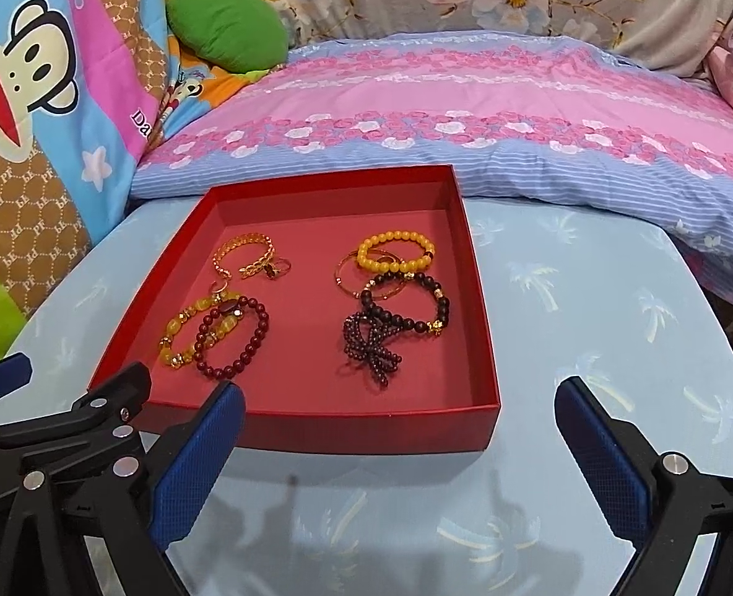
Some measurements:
Query: Give the depth of the surface at (581,18) relative to the camera. Answer in a sentence.
Result: I'd estimate 72.7 centimeters.
Query: How far into the scene is the surface at (343,563), counting from the camera? Answer in a sentence.
Result: It's 15.8 centimeters away.
Query: Tell me: the surface at (83,272) or the surface at (603,287), which is nearer the camera? Answer in a sentence.
Result: The surface at (603,287) is closer to the camera.
Query: In this picture, how far from the camera is the surface at (253,496)? Tell me briefly.
Result: Roughly 18.9 centimeters.
Query: Depth of the surface at (153,271) from the viewer? Tell me briefly.
Result: 26.6 centimeters or so.
Query: So how far away from us is the surface at (683,338) in this picture? Tell me briefly.
Result: Roughly 20.9 centimeters.
